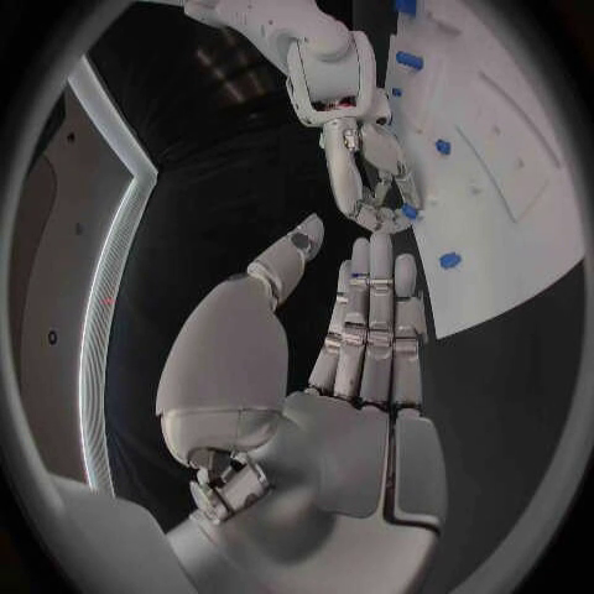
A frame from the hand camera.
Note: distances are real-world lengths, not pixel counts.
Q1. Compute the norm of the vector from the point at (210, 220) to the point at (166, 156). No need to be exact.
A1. 962 mm

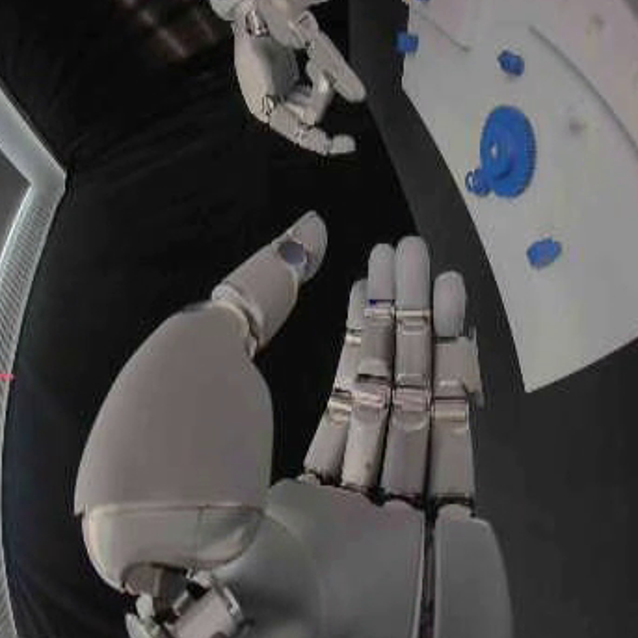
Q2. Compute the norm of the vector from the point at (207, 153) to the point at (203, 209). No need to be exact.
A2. 284 mm

